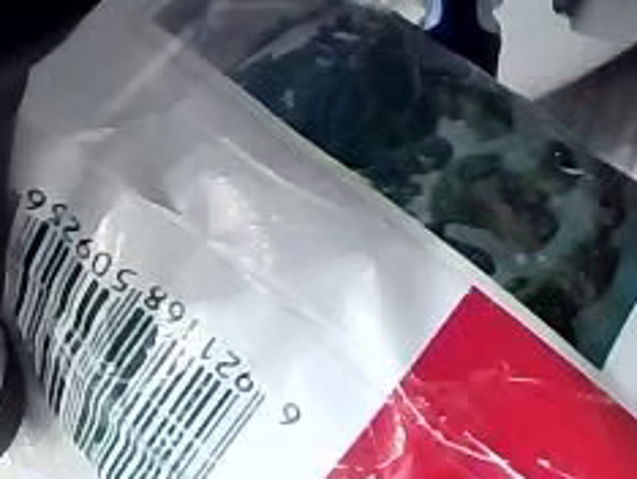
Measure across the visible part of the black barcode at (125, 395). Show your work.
Real span ≈ 2.5 cm
Edges: (10, 291), (208, 470)
Span in the image = √((208 - 10)² + (470 - 291)²) = 267 px
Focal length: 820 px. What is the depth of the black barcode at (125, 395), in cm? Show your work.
Depth = focal length · real span / span in the image = 820 · 2.5 / 267 = 7.7 cm
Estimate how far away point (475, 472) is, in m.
0.063
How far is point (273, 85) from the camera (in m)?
0.077
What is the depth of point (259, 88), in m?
0.077
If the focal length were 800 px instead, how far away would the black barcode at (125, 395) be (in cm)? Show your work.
Depth = focal length · real span / span in the image = 800 · 2.5 / 267 = 7.5 cm
